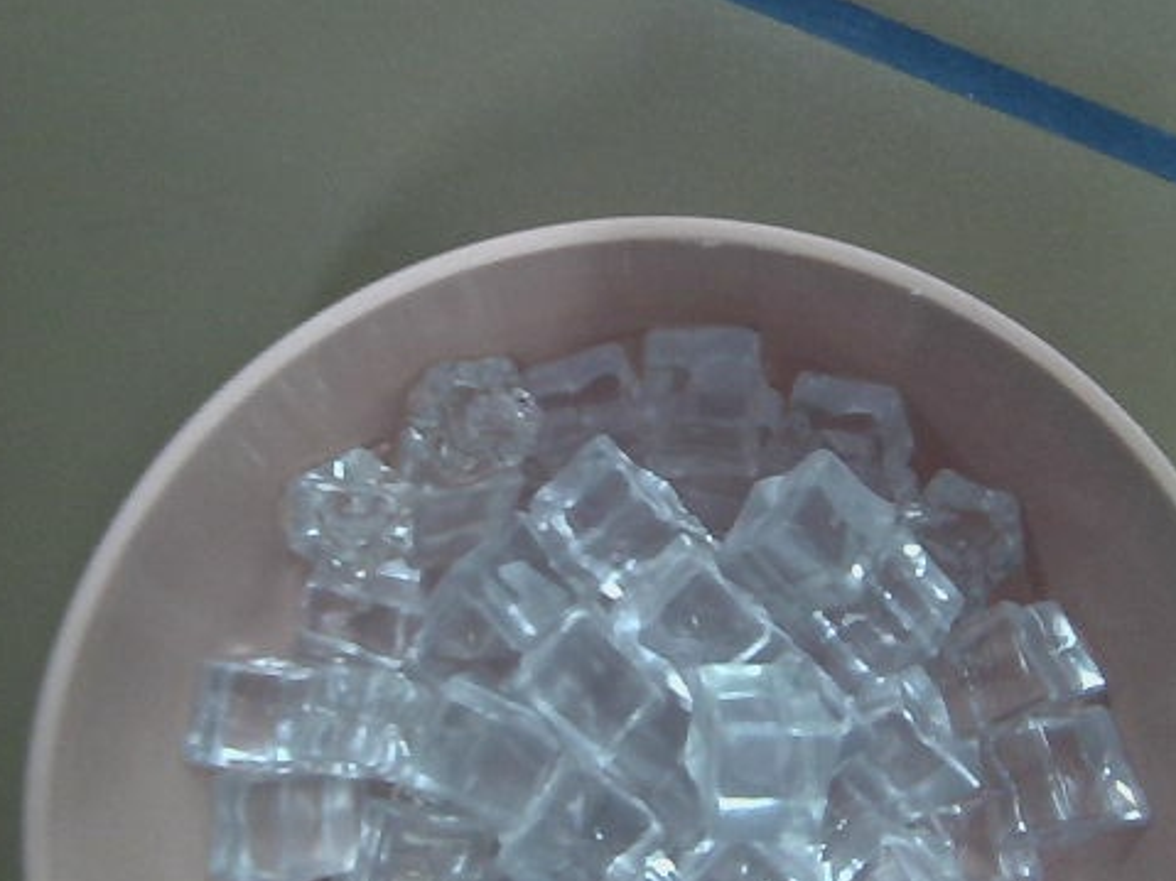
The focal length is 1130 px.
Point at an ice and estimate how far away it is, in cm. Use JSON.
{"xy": [288, 830], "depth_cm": 22.4}
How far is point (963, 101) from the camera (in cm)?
26.5
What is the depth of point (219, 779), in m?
0.220
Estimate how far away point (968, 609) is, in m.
0.220
